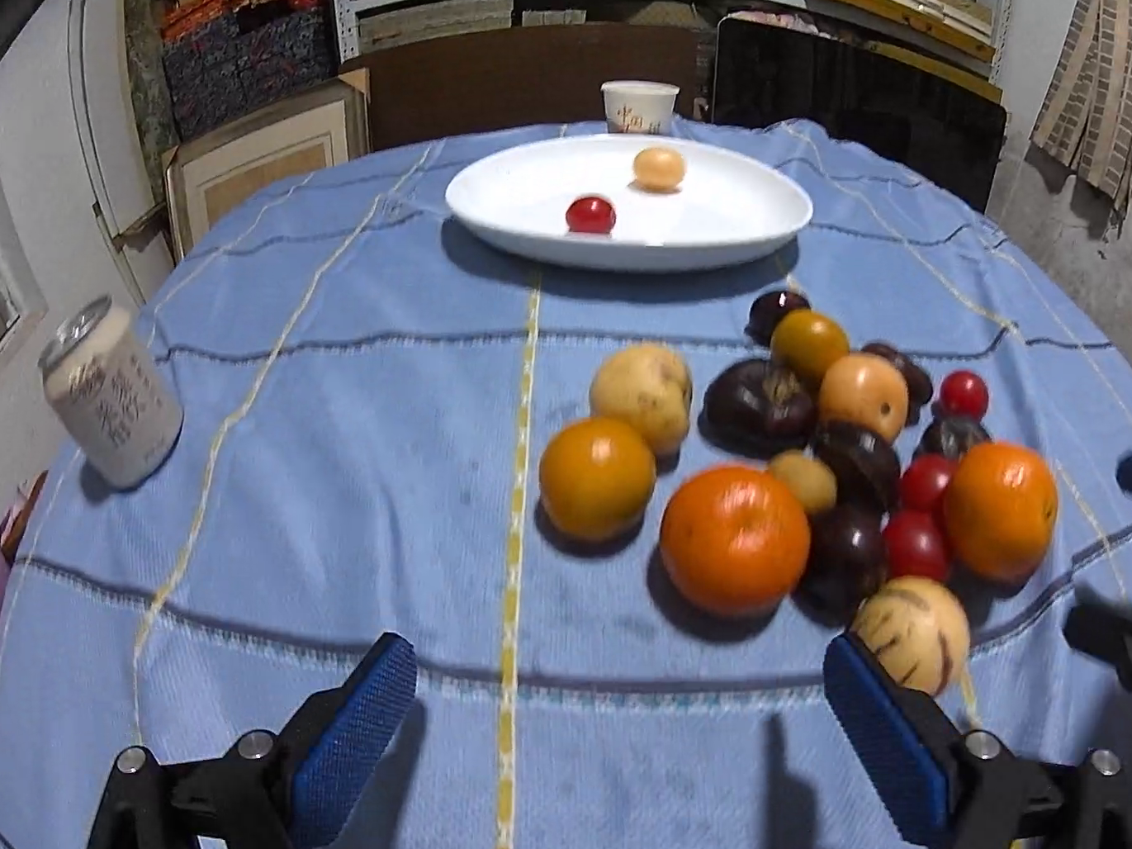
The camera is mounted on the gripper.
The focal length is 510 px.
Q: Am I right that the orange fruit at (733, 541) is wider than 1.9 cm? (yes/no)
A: yes
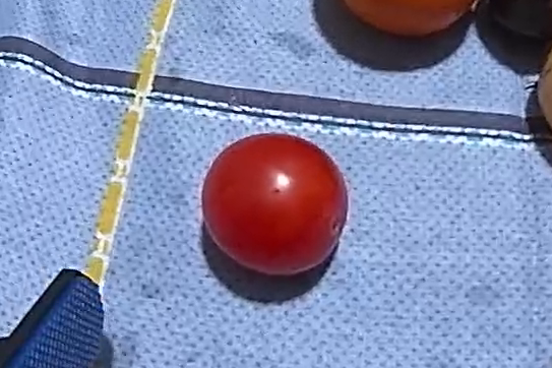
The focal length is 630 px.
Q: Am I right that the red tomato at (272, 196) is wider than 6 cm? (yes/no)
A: no
